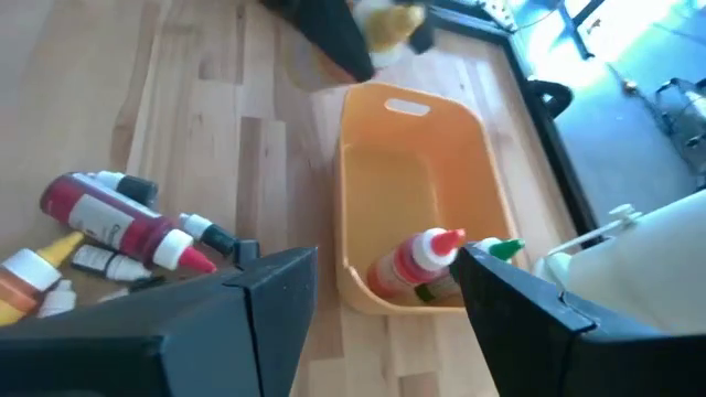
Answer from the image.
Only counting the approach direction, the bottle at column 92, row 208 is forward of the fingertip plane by 12.6cm.
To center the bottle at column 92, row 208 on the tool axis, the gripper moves 19.1cm to the left and 3.4cm down.
